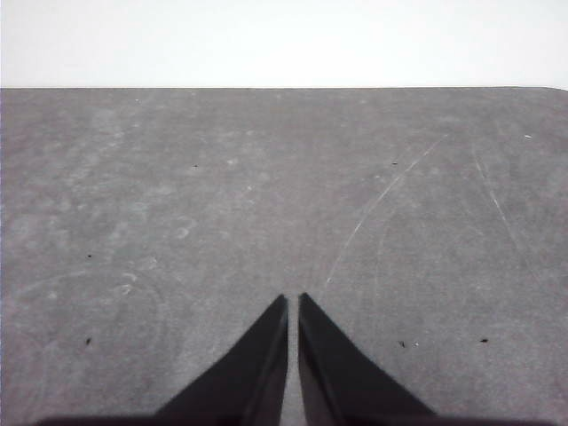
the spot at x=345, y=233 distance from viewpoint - 347 mm
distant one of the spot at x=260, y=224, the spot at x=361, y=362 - the spot at x=260, y=224
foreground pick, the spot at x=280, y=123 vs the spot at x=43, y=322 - the spot at x=43, y=322
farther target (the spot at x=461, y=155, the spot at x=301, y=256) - the spot at x=461, y=155
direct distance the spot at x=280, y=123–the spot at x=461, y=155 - 238 mm
